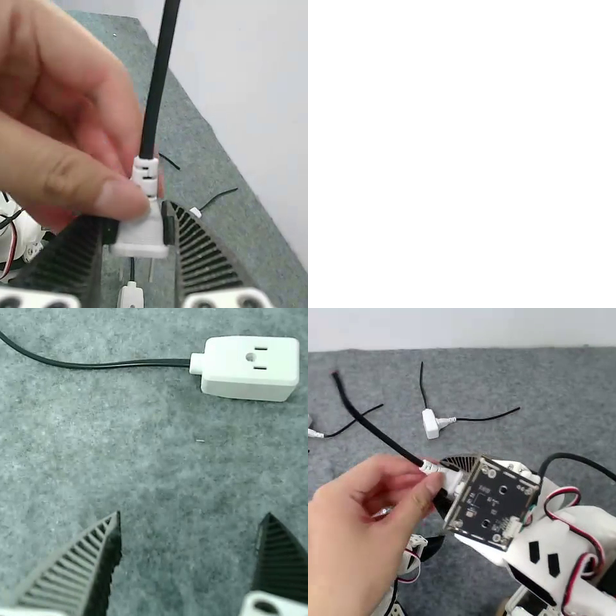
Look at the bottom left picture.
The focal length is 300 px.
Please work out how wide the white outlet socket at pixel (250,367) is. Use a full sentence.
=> A grasp on the white outlet socket at pixel (250,367) requires a jaw opening of about 3.3 centimetres.
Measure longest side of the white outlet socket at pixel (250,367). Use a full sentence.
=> From one end to the other, the white outlet socket at pixel (250,367) is roughly 5.6 centimetres.
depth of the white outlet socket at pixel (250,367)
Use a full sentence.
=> By my estimate, the white outlet socket at pixel (250,367) is 15.6 centimetres from the camera.
